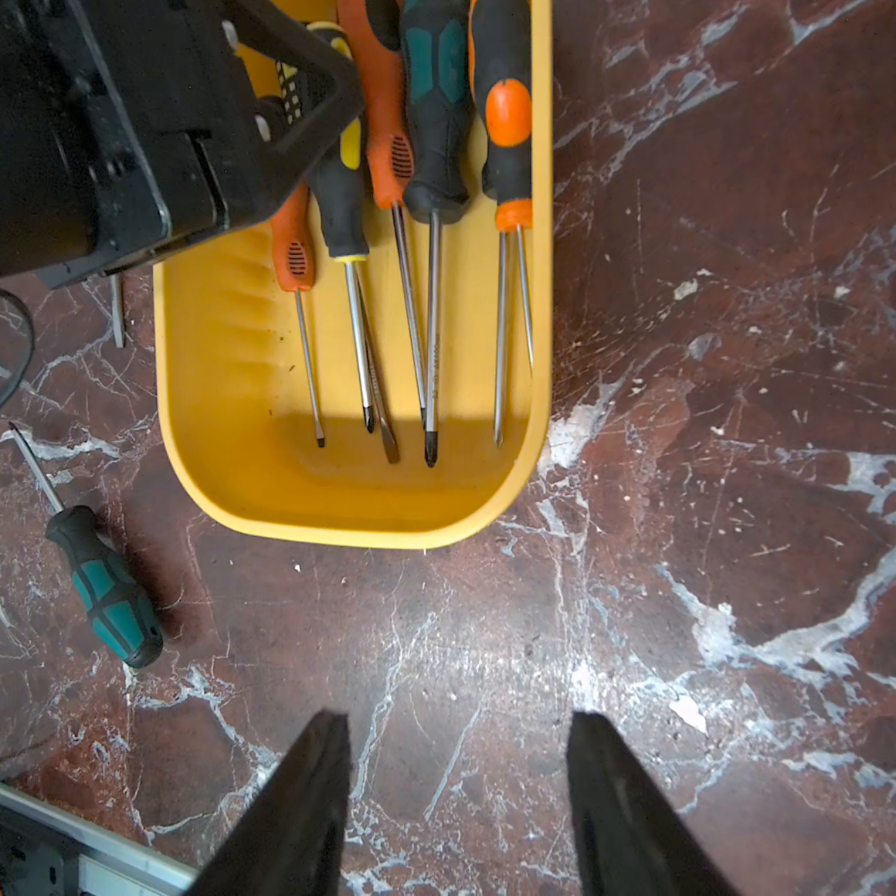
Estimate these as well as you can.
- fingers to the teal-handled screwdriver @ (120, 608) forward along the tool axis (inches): 6.2
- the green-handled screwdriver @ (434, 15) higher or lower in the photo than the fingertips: higher
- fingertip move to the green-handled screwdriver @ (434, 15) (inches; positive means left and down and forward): (+0.4, -5.3, +7.4)
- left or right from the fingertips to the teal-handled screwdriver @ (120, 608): left
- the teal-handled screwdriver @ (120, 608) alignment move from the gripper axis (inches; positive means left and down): (+7.4, +4.9)
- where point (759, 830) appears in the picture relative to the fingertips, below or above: below
